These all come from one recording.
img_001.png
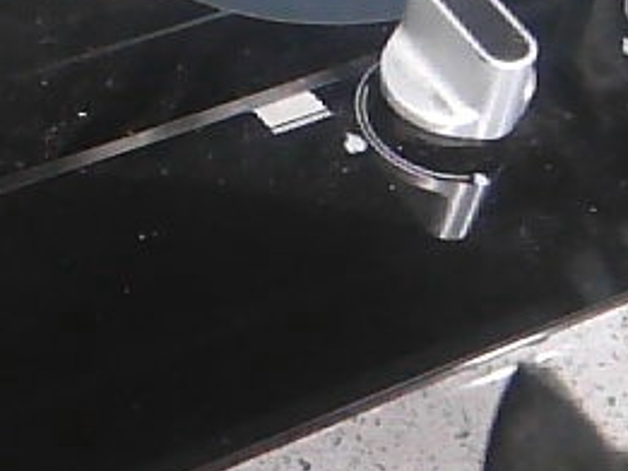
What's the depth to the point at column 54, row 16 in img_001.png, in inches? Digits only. 13.8
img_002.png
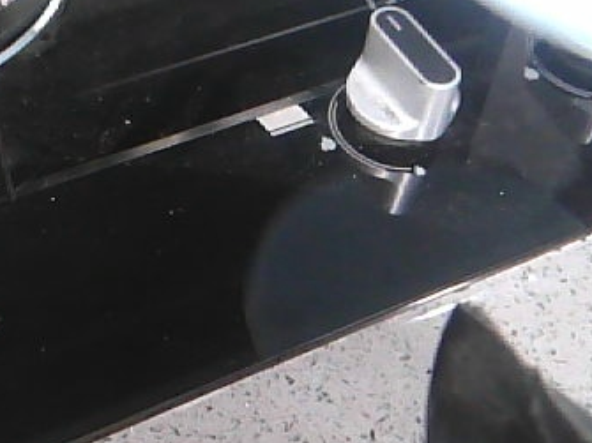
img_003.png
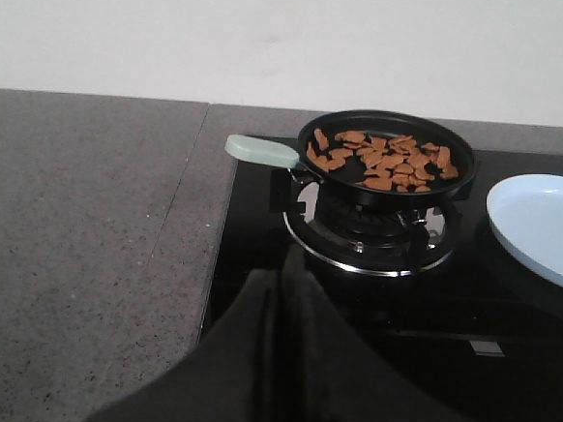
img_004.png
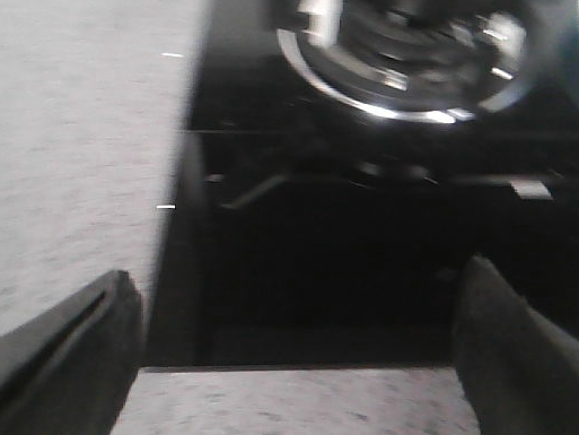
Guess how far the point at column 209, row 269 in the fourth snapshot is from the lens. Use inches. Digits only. 11.1
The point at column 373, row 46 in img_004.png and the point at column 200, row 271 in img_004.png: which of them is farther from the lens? point at column 373, row 46 in img_004.png
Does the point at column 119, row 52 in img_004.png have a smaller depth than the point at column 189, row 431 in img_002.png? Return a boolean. false
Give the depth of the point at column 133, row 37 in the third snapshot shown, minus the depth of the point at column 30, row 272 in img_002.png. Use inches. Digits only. 14.9
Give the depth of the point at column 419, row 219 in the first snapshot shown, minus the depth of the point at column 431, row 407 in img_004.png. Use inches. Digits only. 2.8
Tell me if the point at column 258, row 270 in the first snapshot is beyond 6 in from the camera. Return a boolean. true
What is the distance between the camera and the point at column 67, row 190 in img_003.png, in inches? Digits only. 20.2
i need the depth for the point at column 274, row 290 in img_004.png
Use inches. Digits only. 10.8
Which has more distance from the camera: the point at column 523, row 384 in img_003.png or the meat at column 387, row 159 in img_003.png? meat at column 387, row 159 in img_003.png
